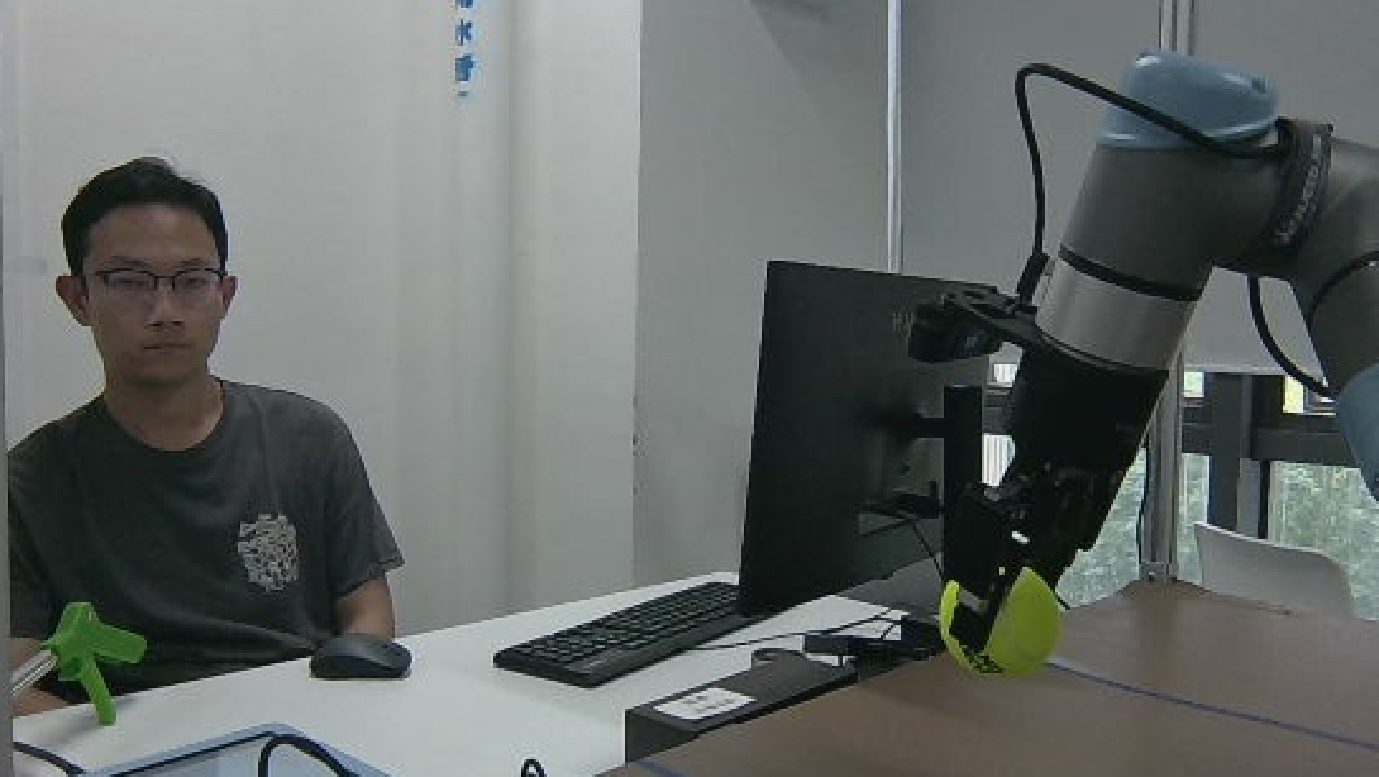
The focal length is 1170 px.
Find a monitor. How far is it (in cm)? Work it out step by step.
Location: (866, 434)
Endpoints: (852, 594), (881, 274)
Span in the image = sqrt((881 - 852)^2 + (594 - 274)^2) = 321 px
Real span: about 32.1 cm
Distance from the camera = focal length * real span / span in the image = 1170 * 32.1 / 321 = 117.0 cm
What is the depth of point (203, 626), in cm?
143.0
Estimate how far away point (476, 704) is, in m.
1.177
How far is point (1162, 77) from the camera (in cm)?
55.2
